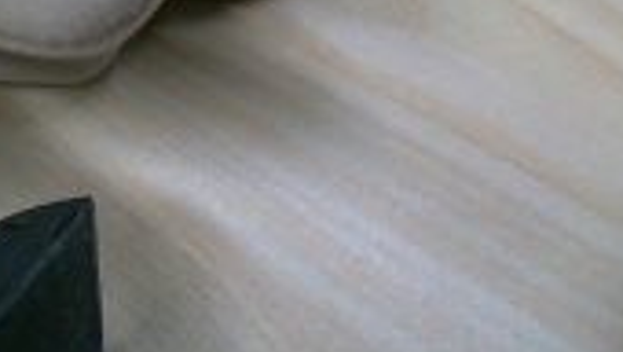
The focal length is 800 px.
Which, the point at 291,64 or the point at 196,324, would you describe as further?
the point at 291,64

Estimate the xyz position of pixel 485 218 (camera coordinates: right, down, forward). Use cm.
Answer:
(2.5, 0.6, 11.5)

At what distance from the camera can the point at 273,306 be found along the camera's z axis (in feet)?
0.357

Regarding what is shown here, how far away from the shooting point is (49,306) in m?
0.074

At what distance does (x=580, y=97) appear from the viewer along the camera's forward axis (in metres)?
0.125

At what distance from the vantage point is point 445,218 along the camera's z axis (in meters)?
0.115

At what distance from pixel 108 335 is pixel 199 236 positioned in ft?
0.061

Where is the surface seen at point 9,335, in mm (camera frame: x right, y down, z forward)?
(-25, 13, 67)

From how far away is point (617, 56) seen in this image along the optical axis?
0.423 ft

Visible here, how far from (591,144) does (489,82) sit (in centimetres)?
1.9

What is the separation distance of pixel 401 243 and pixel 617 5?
0.192 feet

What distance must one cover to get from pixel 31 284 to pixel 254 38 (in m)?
0.071

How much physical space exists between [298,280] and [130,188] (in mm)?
29

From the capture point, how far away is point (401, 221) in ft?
0.377

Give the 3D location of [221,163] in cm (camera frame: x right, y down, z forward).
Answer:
(-1.3, -0.2, 12.0)

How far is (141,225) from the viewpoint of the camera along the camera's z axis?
4.53 inches

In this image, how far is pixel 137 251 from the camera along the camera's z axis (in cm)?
11.3

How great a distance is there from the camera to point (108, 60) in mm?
127

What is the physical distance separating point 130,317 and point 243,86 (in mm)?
41
